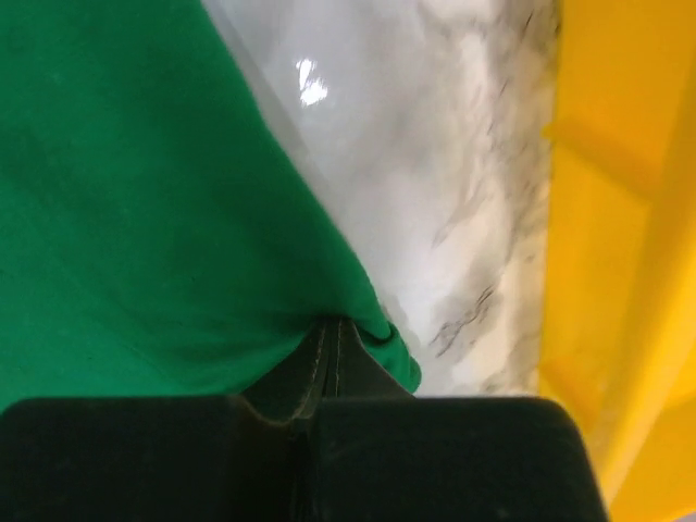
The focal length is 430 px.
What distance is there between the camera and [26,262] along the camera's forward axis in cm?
10.8

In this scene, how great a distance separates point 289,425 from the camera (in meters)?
0.046

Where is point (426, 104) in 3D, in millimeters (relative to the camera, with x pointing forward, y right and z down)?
(110, 20, -41)

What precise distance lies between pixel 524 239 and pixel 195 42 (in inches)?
4.82

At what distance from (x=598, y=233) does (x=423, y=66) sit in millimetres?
66

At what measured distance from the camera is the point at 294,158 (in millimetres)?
109

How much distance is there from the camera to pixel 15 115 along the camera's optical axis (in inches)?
3.41

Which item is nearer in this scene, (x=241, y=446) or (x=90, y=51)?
(x=241, y=446)

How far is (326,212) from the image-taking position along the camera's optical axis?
0.122m

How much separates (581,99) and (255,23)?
0.079 metres

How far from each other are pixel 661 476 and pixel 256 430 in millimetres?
362

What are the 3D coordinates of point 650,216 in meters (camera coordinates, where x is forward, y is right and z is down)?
(0.085, 0.060, -0.009)

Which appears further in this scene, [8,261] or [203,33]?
[8,261]

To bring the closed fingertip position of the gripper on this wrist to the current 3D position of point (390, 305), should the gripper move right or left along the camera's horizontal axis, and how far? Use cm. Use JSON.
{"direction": "right", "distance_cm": 2.1}

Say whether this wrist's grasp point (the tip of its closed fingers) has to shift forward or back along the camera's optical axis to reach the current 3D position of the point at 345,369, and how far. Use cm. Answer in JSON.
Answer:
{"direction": "back", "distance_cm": 5.8}

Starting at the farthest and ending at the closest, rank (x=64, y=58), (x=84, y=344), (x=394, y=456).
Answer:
(x=84, y=344), (x=64, y=58), (x=394, y=456)

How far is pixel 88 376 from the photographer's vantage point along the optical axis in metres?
0.138

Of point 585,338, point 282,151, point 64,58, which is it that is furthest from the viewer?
point 585,338

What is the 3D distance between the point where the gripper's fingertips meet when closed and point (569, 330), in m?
0.091

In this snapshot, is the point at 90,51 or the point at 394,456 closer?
the point at 394,456

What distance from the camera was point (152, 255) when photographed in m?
0.114

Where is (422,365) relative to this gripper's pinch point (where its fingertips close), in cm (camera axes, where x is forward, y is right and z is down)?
(4.1, 3.8, 2.6)

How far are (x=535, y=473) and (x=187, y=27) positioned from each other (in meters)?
0.094

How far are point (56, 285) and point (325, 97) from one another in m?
0.087

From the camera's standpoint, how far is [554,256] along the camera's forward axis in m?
0.157

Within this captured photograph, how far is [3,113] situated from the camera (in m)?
0.086

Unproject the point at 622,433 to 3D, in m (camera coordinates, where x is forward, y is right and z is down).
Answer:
(0.130, 0.084, 0.053)
